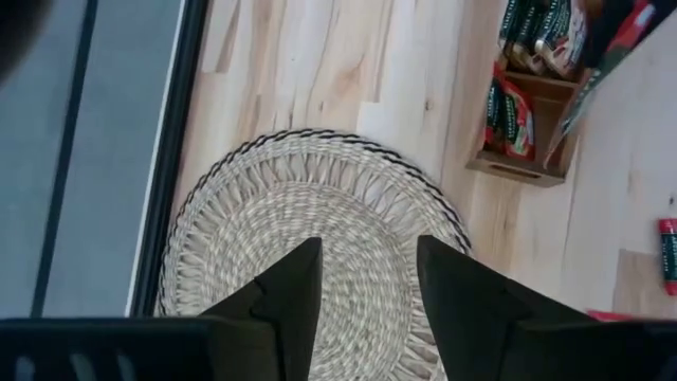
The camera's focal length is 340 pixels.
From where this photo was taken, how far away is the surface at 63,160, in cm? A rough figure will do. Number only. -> 169
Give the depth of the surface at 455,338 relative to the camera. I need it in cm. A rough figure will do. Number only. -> 8
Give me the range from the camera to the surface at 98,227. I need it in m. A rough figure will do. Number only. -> 1.61
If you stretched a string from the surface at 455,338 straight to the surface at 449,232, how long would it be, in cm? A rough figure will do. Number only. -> 27
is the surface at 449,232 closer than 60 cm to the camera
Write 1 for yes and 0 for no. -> 1
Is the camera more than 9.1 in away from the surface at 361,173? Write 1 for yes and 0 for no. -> 1
